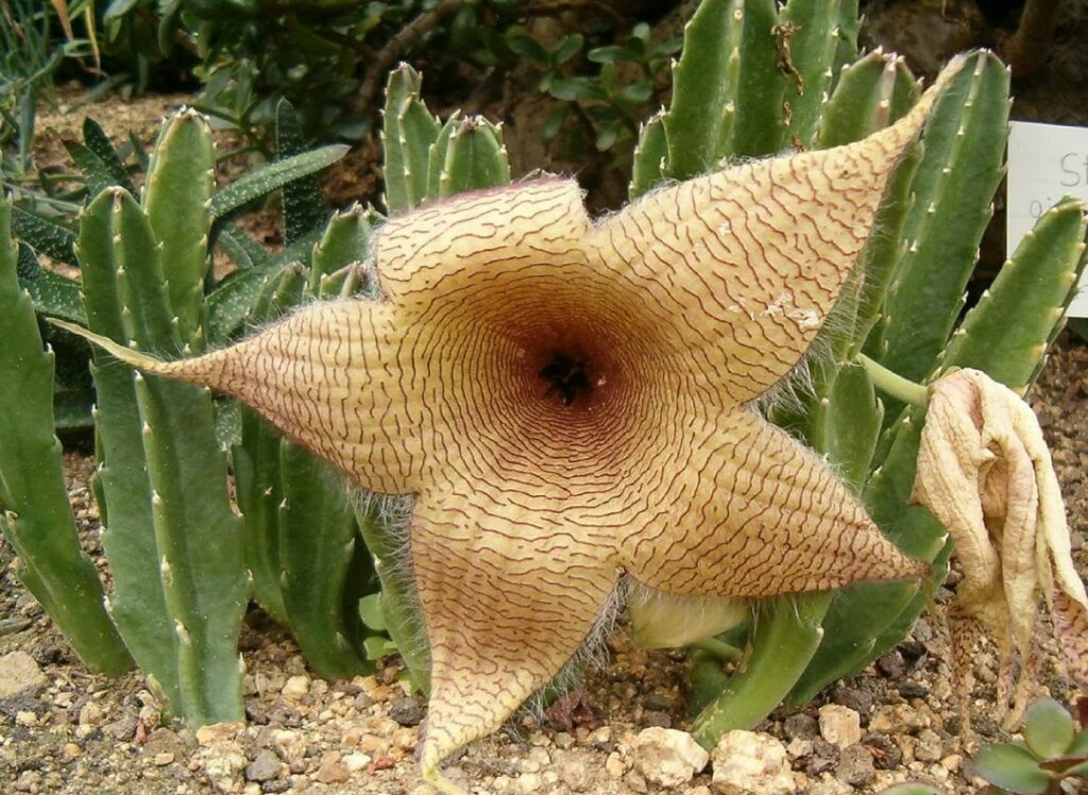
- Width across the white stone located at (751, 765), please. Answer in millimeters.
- 28 mm.
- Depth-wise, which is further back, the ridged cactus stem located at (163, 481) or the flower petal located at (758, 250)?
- The ridged cactus stem.
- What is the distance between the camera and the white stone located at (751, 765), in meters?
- 0.538 m.
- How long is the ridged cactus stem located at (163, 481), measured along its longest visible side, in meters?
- 0.177 m.
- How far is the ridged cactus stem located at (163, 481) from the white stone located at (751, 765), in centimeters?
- 20.8 cm.
